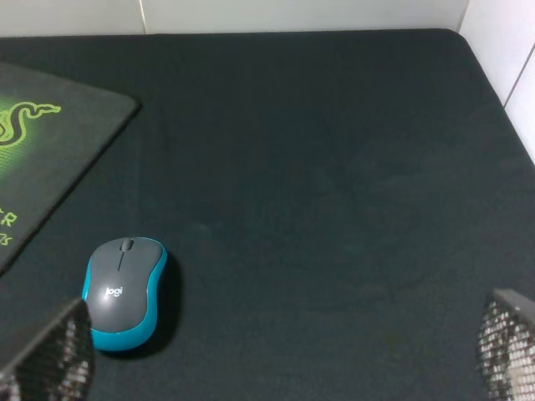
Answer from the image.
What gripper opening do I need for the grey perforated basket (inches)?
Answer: I don't see any grey perforated basket in this image.
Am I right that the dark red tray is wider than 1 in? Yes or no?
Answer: I can't answer that: there isn't a dark red tray in the photo.
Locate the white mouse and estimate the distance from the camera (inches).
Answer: This image doesn't seem to have a white mouse in it.
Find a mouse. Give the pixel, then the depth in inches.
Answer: (126, 291), 14.4 in
